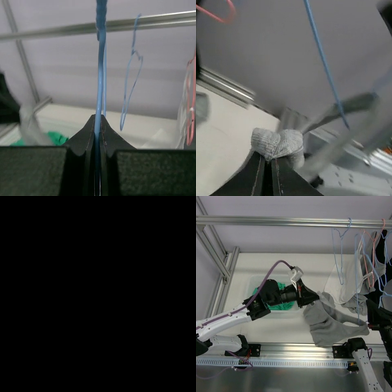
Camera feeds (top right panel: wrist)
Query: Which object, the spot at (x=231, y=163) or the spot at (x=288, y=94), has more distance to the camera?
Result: spot at (x=288, y=94)
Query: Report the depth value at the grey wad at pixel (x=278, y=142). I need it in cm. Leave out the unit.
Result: 13.1
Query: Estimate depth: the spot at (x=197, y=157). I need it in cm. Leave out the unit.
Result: 53.7
